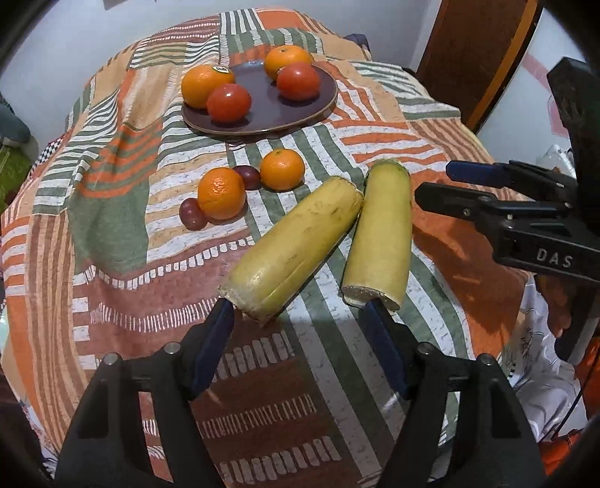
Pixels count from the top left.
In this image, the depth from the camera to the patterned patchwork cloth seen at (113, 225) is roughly 15.9 cm.
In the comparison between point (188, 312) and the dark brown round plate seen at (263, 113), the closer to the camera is point (188, 312).
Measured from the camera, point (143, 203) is 17.2 cm away.
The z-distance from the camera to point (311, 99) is 23.6 cm.
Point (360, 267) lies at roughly 11.9 cm from the camera.
